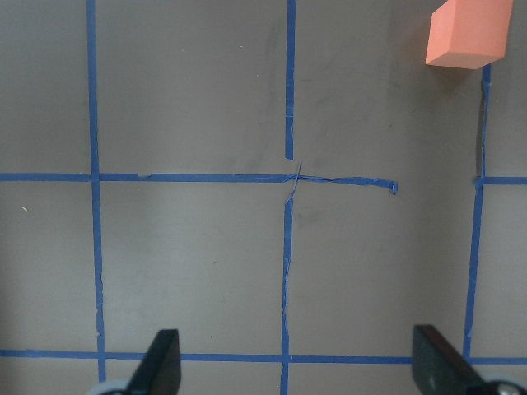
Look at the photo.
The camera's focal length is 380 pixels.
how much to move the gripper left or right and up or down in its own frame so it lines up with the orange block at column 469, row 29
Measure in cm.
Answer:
Shift 19.8cm to the right and 20.8cm up.
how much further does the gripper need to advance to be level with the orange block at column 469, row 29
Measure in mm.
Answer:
The orange block at column 469, row 29: 260mm.
